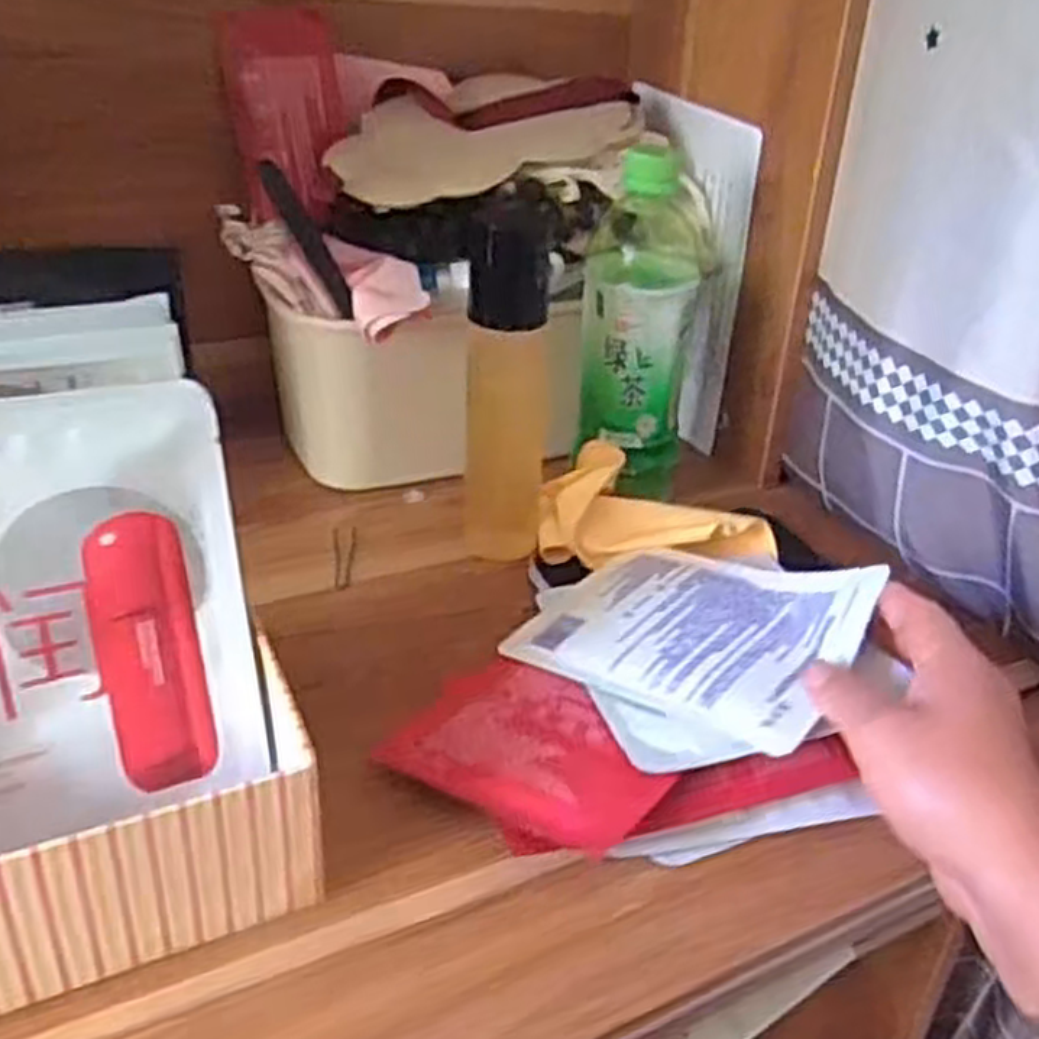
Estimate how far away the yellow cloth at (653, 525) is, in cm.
58.4
